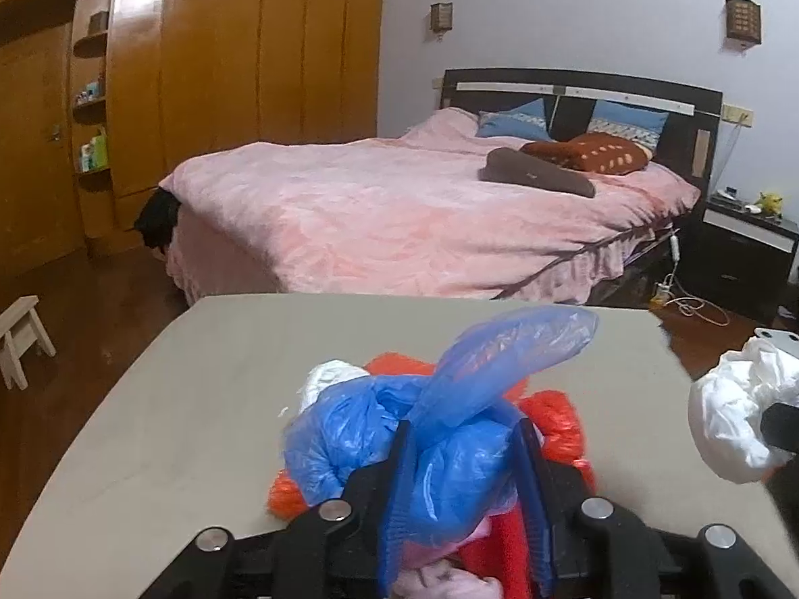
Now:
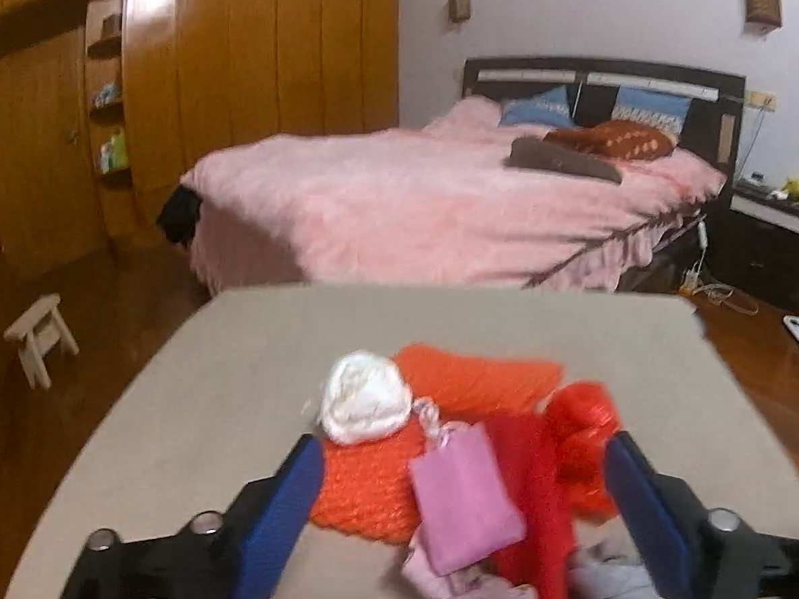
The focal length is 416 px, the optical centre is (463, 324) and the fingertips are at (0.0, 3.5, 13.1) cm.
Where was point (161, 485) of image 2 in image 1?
[147, 488]
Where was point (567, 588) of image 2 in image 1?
[530, 581]
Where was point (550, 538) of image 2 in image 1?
[513, 535]
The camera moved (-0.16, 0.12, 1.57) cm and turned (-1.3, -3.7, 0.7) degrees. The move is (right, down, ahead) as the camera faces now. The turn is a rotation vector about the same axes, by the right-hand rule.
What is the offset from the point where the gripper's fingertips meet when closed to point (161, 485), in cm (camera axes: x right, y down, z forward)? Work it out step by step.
Same point in image 1: (147, 488)
Lens distortion: too large to triangulate
Estimated depth ≈ 21.3 cm
Right of the camera ≈ -20.8 cm
Down from the camera ≈ 11.1 cm
From the fingertips = (right, down, depth) − fingertips = (-20.8, 11.1, 21.3) − (0.0, 3.5, 13.1) = (-20.8, 7.6, 8.2) cm
Would the fingertips close on that exact spot? no
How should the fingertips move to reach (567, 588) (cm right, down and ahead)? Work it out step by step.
Same point in image 1: (530, 581)
Lens distortion: too large to triangulate
Estimated depth ≈ 15.2 cm
Right of the camera ≈ 4.6 cm
Down from the camera ≈ 11.6 cm
From the fingertips = (right, down, depth) − fingertips = (4.6, 11.6, 15.2) − (0.0, 3.5, 13.1) = (4.6, 8.1, 2.1) cm
Would the fingertips close on that exact spot? no
